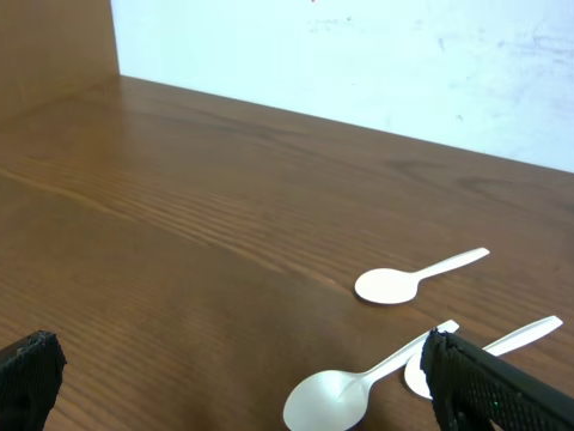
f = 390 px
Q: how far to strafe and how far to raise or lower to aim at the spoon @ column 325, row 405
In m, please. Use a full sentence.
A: You point straight at the spoon @ column 325, row 405 after moving 0.053 m right and 0.134 m down.
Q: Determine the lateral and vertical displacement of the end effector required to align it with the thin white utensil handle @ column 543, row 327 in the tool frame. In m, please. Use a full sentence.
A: Aligning the claw with the thin white utensil handle @ column 543, row 327 in the gripper's own frame takes 0.240 m right and 0.140 m down.
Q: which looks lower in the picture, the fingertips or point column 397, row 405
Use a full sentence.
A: Point column 397, row 405 is lower in the picture.
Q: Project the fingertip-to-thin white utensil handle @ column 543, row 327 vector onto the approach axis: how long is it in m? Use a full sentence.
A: In the gripper's forward direction, the gap from the tips to the thin white utensil handle @ column 543, row 327 measures 0.163 m.
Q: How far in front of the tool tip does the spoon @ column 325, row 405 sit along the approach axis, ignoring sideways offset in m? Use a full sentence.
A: For the fingertips to be even with the spoon @ column 325, row 405, the arm must advance 0.090 m.
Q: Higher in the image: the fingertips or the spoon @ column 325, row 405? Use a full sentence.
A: The fingertips are higher in the image.
